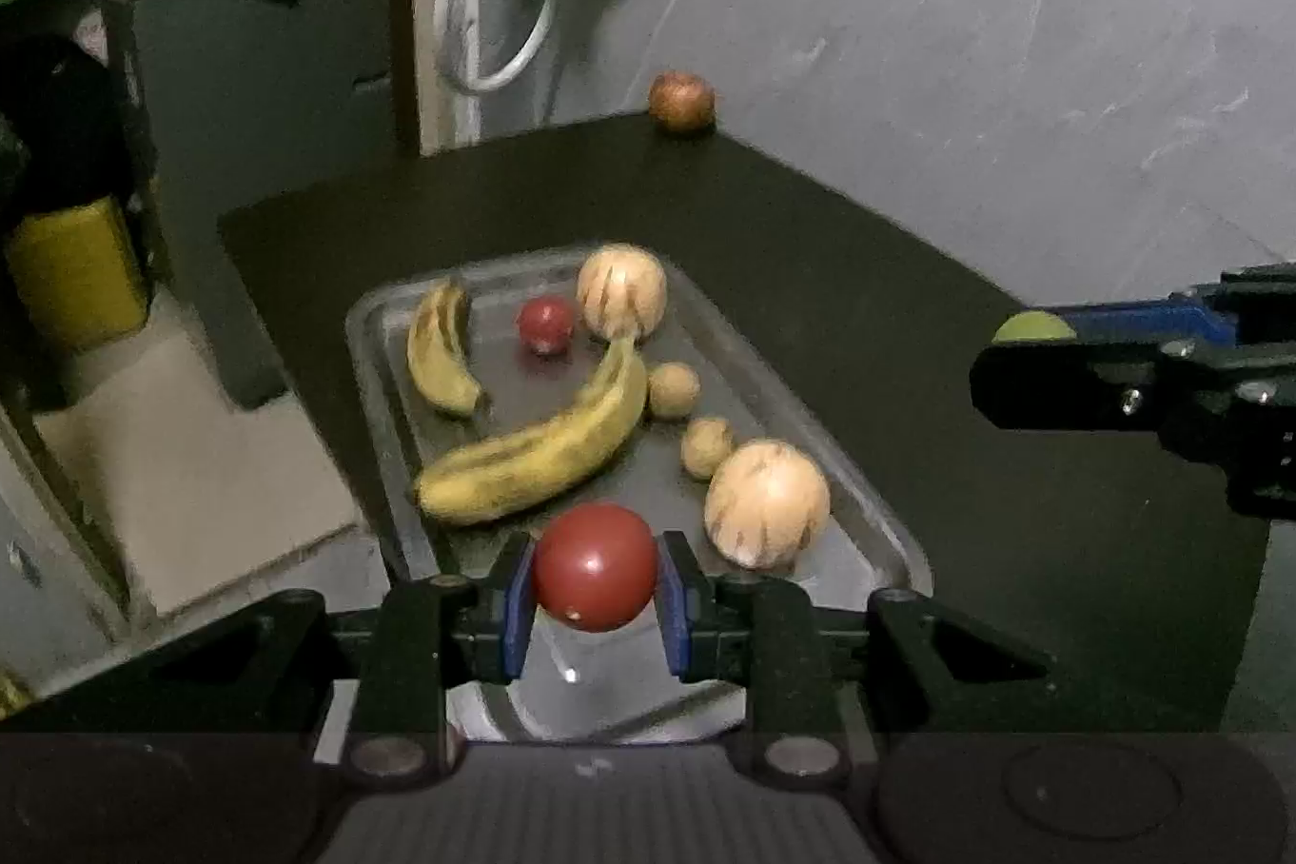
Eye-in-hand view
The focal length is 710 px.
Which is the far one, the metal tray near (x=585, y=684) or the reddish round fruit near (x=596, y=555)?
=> the metal tray
